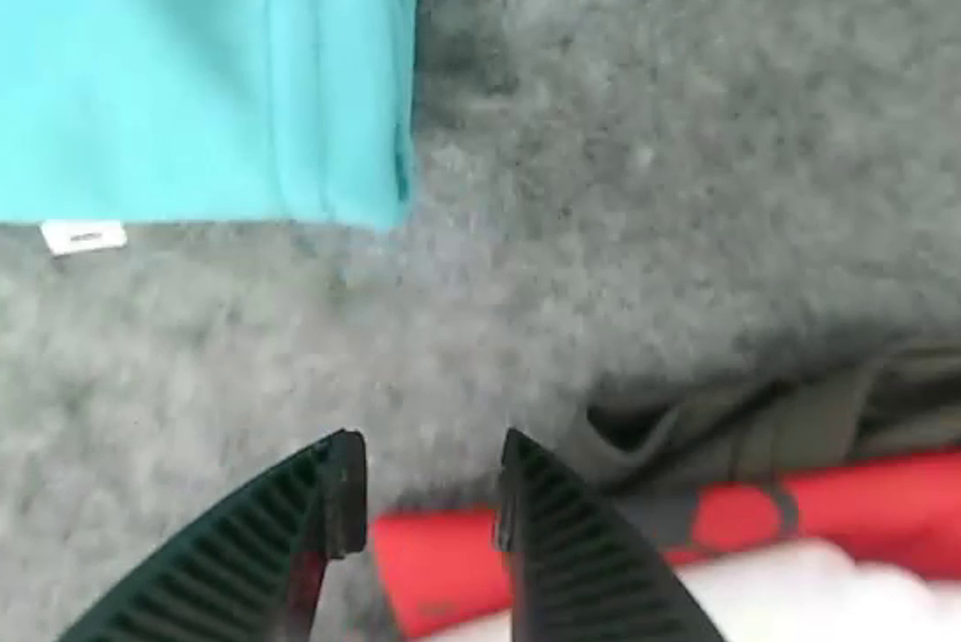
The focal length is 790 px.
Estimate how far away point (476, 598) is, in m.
0.168
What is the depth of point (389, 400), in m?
0.170
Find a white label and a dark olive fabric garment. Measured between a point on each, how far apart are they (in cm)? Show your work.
White label: at (68, 237), depth ≈ 14.5 cm
Dark olive fabric garment: at (894, 404), depth ≈ 14.5 cm
Offset in the image plane ≈ 15.3 cm
Depth offset = 14.5 − 14.5 = 0.0 cm
Total distance = √(offset in the image plane² + depth offset²) = √(15.3² + 0.0²) = 15.3 cm
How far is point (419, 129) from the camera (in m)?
0.147
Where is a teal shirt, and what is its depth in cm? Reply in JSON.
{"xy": [138, 61], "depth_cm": 11.1}
